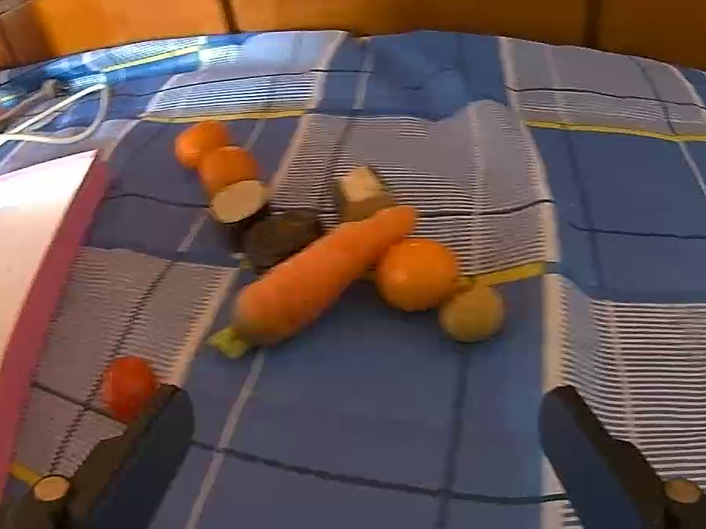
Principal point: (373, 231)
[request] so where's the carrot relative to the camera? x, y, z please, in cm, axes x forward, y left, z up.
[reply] 21.5, 1.7, -1.1
